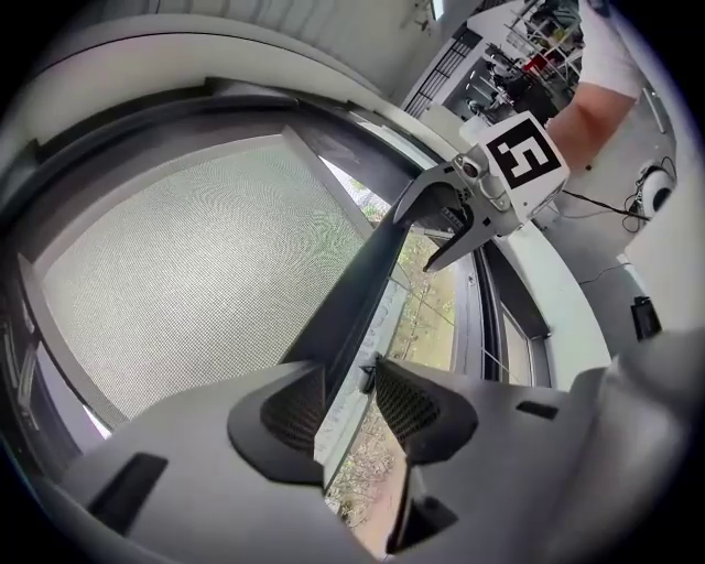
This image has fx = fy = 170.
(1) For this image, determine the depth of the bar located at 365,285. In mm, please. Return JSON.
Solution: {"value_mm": 151}
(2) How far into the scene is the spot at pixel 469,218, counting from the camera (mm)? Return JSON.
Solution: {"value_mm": 156}
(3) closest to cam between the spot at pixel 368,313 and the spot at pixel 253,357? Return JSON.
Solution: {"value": "spot at pixel 368,313"}
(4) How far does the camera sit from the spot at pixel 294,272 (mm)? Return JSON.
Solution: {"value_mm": 394}
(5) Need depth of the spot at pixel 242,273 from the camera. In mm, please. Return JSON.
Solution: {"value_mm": 309}
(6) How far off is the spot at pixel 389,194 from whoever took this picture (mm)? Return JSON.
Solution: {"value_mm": 507}
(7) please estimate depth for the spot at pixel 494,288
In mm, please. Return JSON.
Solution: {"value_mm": 314}
